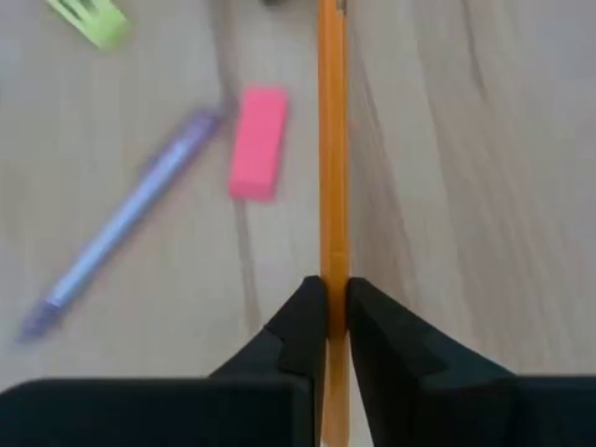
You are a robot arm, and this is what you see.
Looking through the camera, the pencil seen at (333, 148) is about 10cm away.
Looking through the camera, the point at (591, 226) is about 17cm away.
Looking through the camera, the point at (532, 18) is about 18cm away.
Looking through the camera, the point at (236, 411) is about 4cm away.
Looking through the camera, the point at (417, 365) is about 6cm away.
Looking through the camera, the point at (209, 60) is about 19cm away.
